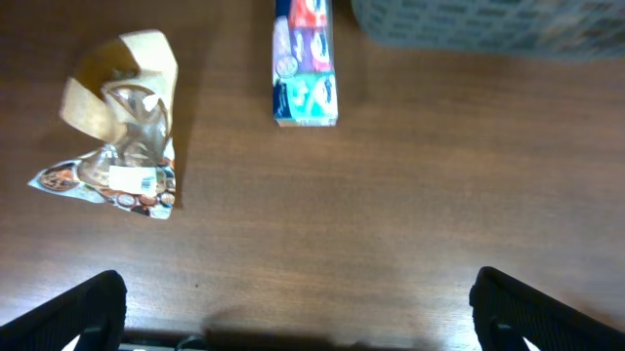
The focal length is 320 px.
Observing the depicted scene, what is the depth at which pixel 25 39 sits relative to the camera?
1.386ft

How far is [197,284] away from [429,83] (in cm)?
39.2

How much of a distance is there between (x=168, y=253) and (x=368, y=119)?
30.8cm

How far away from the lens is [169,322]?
0.40 meters

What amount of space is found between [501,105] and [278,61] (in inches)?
11.38

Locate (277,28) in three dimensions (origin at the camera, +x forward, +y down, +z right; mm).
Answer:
(358, -167, -40)

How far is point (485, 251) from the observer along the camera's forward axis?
39.6 cm

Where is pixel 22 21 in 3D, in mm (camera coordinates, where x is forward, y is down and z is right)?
(424, -208, -391)

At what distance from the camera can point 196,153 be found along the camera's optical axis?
409 mm

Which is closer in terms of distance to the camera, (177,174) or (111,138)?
(111,138)

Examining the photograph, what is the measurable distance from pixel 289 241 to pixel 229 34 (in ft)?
0.93

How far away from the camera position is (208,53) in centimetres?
41.7

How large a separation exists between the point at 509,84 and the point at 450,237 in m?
0.21

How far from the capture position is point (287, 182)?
405 mm

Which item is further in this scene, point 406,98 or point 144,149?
point 406,98

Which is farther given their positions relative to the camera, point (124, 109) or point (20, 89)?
point (20, 89)

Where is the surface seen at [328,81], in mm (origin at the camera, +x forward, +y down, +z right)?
(354, -106, 17)

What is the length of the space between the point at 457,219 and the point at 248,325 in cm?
29.4

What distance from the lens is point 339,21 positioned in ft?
1.37

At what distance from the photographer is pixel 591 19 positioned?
29.5 centimetres

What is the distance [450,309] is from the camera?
1.286ft
